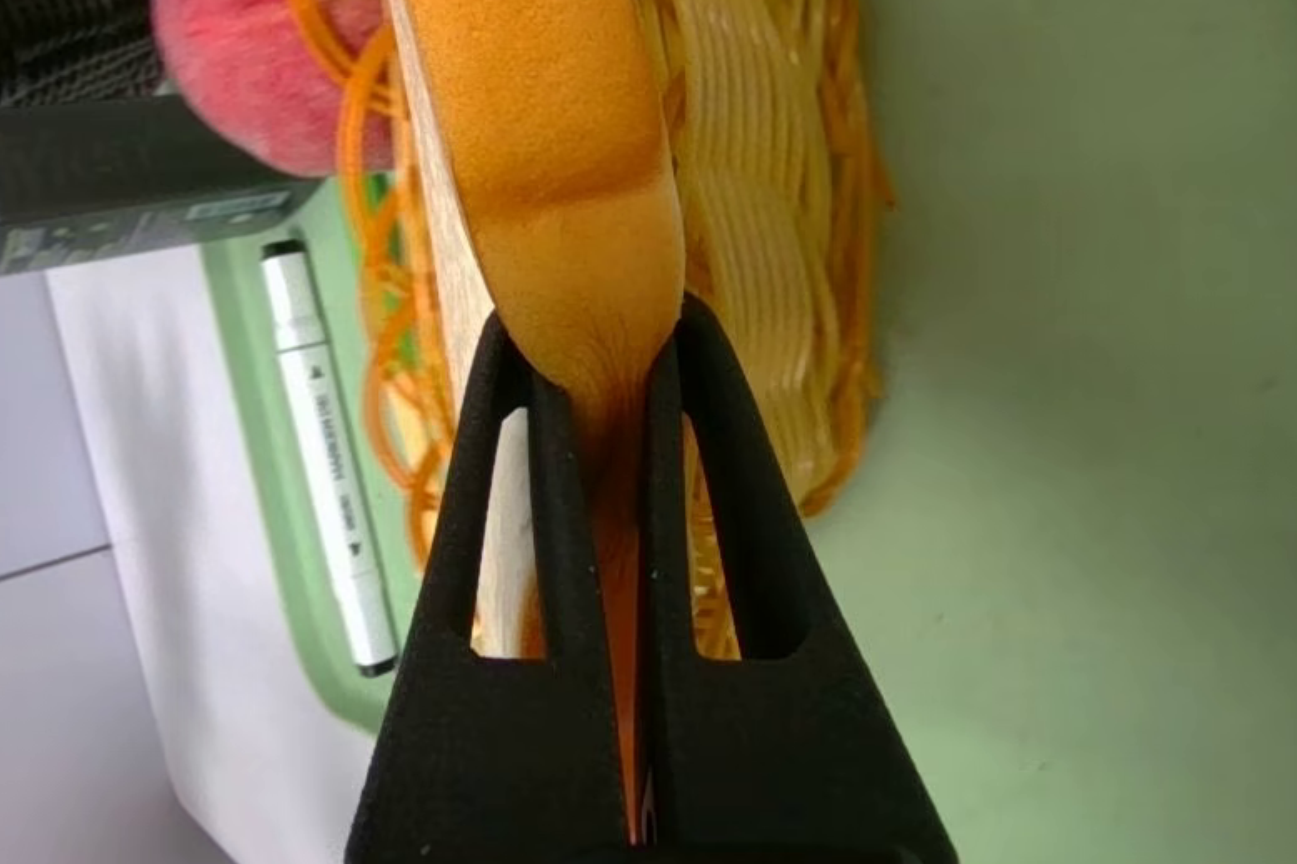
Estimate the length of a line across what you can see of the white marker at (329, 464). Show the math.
Actual size ≈ 15.0 cm
Edge pixels: (278, 244), (378, 674)
Size in the image = √((378 - 278)² + (674 - 244)²) = 441 px
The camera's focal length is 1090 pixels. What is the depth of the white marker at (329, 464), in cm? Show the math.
Distance from the camera = focal length · actual size / size in the image = 1090 · 15.0 / 441 = 37.1 cm
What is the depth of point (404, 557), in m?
0.354
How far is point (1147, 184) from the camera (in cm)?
13.9
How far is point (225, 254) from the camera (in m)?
0.428
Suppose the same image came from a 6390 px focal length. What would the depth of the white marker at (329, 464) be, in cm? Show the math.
Distance from the camera = focal length · actual size / size in the image = 6390 · 15.0 / 441 = 217.3 cm
